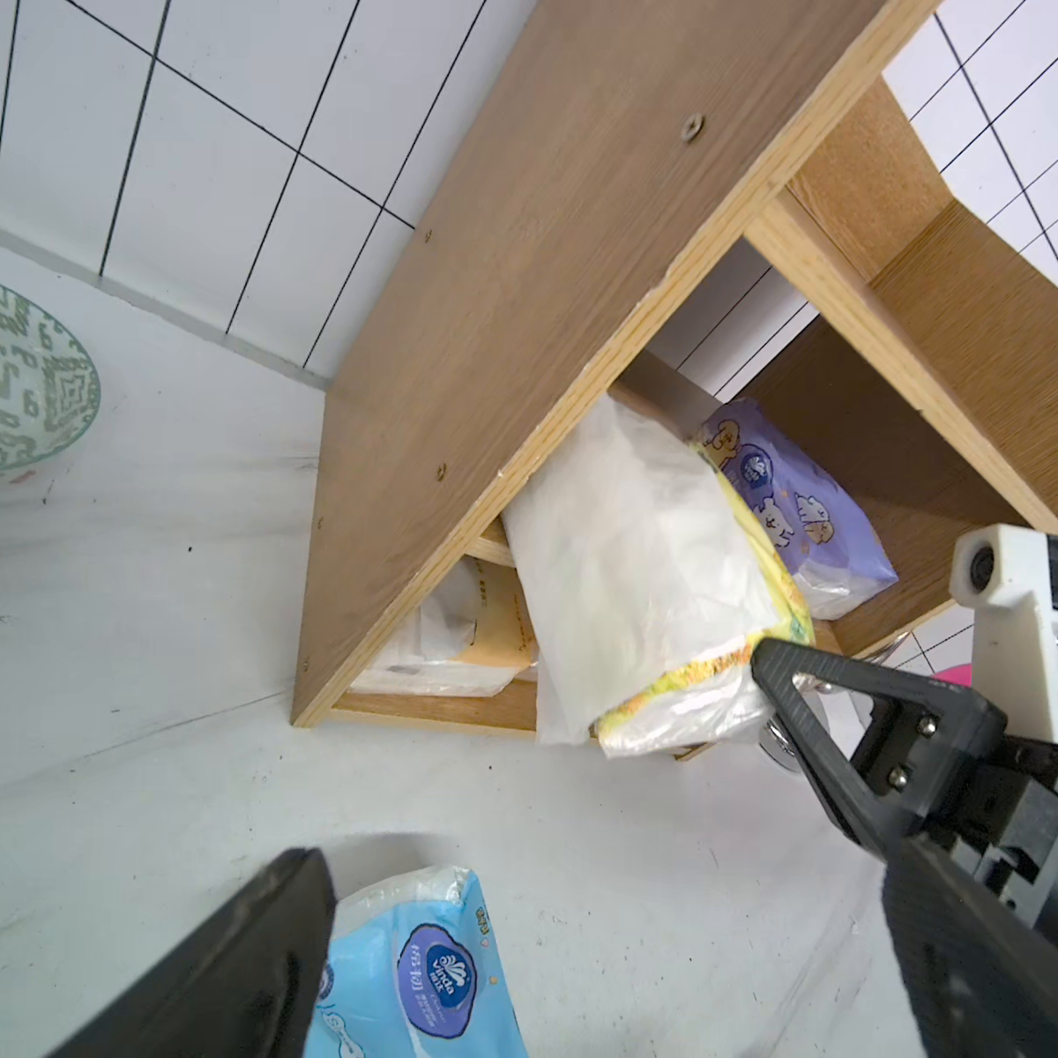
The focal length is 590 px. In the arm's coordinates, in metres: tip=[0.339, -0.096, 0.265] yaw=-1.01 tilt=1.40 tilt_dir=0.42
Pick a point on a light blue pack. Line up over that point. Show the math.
Light blue pack: pixel (413, 997)
Going straight down, the gripper lands: below the image
Error right in the image ≈ 0.073 m
Error up in the image ≈ 0.036 m
Image right, in the arm's axes = (cos(yaw), sin(yaw)) = (cos(-1.01), sin(-1.01)) = (0.532, -0.847)
Image up, in the arm's axes = (-sin(yaw), cos(yaw)) = (0.847, 0.532)
Move = error right × image right + error up × image up = 0.073 × (0.532, -0.847) + 0.036 × (0.847, 0.532) = (0.069, -0.043) m
Goal = tip + move = (0.339, -0.096) + (0.069, -0.043) = (0.408, -0.139) m
Length of the move = √(0.069² + (-0.043)²) = 0.081 m
Already lined up (within 0.02 m)? 0.081 ≥ 0.02, so no
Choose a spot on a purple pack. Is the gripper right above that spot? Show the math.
Purple pack: pixel (818, 526)
Going straight down, the gripper lands: below the image
Error right in the image ≈ 0.193 m
Error up in the image ≈ 0.246 m
Image right, in the arm's axes = (cos(yaw), sin(yaw)) = (cos(-1.01), sin(-1.01)) = (0.532, -0.847)
Image up, in the arm's axes = (-sin(yaw), cos(yaw)) = (0.847, 0.532)
Move = error right × image right + error up × image up = 0.193 × (0.532, -0.847) + 0.246 × (0.847, 0.532) = (0.311, -0.033) m
Goal = tip + move = (0.339, -0.096) + (0.311, -0.033) = (0.650, -0.129) m
Length of the move = √(0.311² + (-0.033)²) = 0.313 m
Lined up (within 0.02 m)? 0.313 ≥ 0.02, so no
